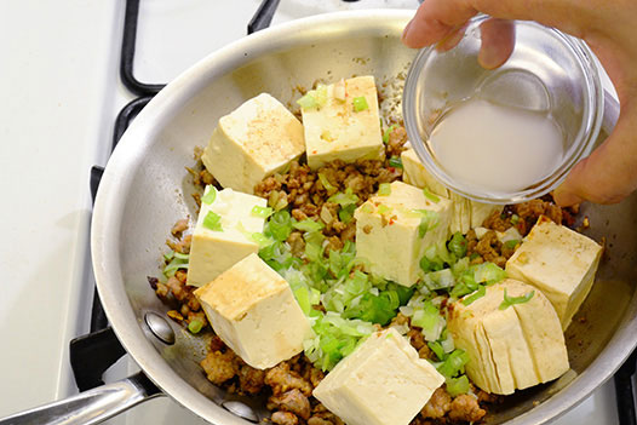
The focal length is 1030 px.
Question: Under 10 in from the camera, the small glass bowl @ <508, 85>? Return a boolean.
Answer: false

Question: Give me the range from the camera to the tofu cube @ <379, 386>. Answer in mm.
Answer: Approximately 427 mm.

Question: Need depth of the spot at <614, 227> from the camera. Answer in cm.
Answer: 49.1 cm or so.

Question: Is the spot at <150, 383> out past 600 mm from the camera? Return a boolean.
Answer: false

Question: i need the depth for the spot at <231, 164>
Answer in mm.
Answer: The depth is 506 mm.

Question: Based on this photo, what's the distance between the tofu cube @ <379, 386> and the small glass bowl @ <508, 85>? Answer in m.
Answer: Close to 0.156 m.

